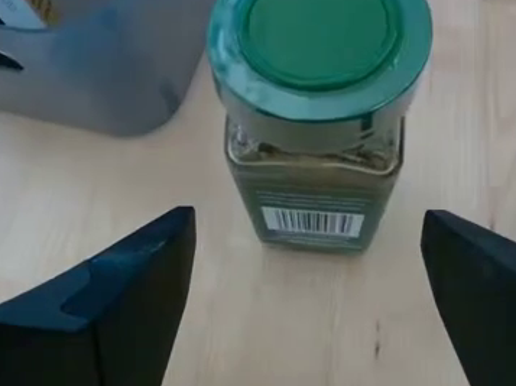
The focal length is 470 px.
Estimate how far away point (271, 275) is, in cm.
17.5
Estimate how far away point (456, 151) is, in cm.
19.0
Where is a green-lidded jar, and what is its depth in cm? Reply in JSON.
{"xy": [320, 44], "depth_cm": 8.6}
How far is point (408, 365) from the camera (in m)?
0.16
